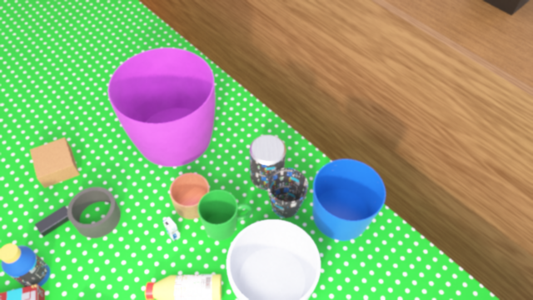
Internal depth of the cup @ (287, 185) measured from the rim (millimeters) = 84
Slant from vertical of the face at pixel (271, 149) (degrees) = 90
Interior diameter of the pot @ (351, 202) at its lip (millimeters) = 134
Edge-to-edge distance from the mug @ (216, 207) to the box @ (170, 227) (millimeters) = 48
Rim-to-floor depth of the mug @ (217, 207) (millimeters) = 80
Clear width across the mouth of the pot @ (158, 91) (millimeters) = 208
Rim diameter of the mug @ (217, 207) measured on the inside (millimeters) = 72
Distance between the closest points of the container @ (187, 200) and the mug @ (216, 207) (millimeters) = 7
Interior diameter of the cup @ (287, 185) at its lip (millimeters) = 76
